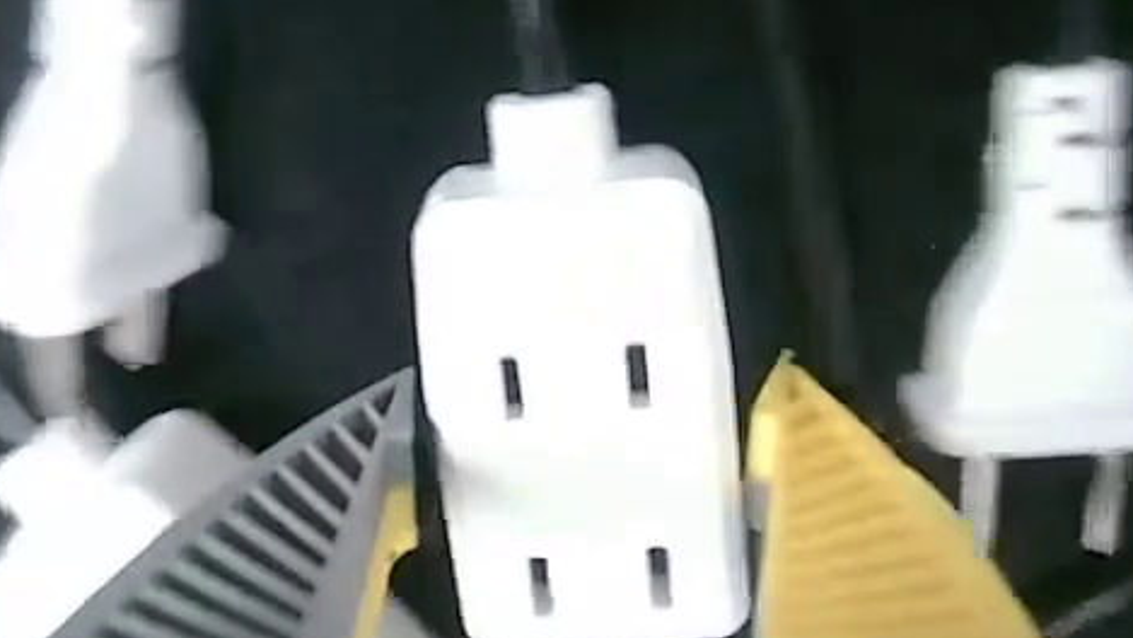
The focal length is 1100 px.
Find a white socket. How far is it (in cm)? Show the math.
Location: (573, 312)
Edges: (421, 381), (730, 356)
Span in the image = sqrt((730 - 421)**2 + (381 - 356)**2) = 310 px
Real span ~ 3.2 cm
Depth = focal length * real span / span in the image = 1100 * 3.2 / 310 = 11.4 cm
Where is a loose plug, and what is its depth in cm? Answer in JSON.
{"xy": [1052, 322], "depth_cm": 10.5}
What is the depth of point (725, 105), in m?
0.114
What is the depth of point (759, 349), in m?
0.122
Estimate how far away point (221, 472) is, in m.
0.122
